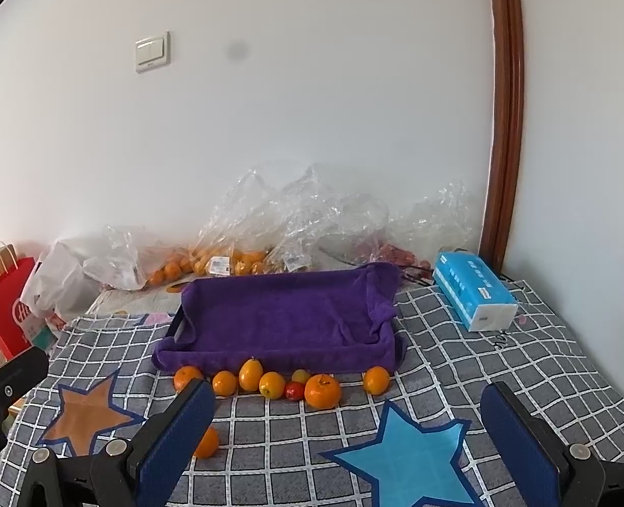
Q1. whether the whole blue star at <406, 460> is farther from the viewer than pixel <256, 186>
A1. no

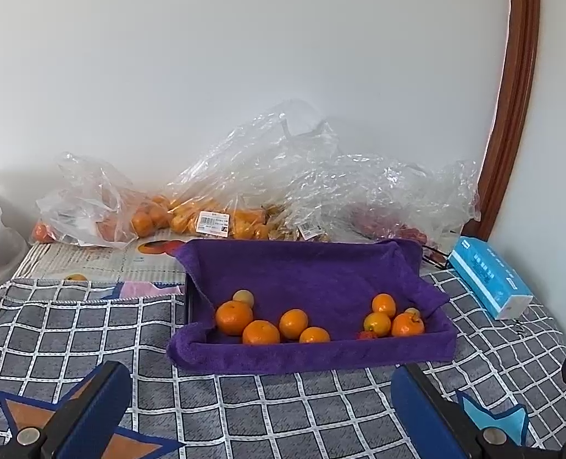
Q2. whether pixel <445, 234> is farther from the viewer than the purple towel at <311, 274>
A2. yes

